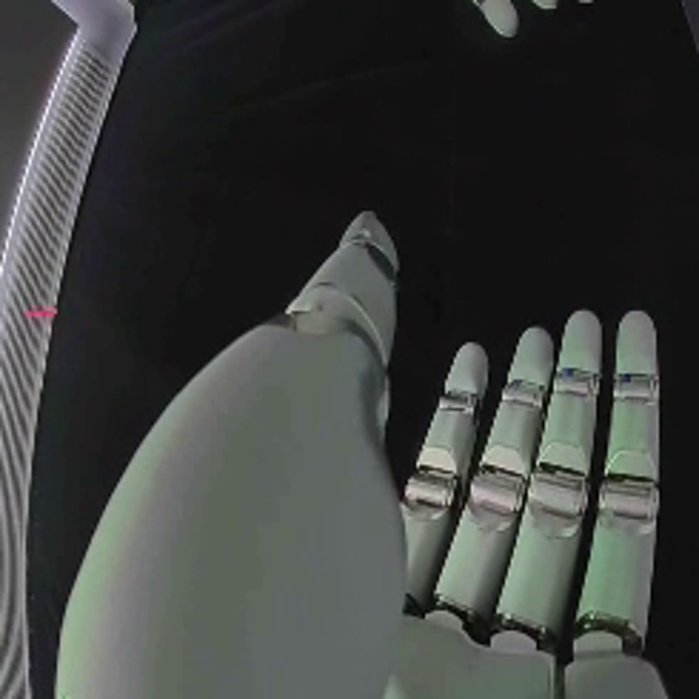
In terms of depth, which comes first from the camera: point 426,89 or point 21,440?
Point 426,89.
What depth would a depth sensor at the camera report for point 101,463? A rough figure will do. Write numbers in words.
Nine hundred thirty millimetres.
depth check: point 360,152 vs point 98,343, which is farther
Point 98,343.
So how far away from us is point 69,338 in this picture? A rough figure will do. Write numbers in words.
One thousand eighty-seven millimetres.
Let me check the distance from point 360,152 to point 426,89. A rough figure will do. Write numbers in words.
One hundred seventy-six millimetres.
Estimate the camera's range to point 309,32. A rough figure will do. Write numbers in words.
Nine hundred ten millimetres.
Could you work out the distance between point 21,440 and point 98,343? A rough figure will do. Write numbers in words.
Four hundred fifty-three millimetres.
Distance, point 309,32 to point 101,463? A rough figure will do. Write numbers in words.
One thousand eighty millimetres.
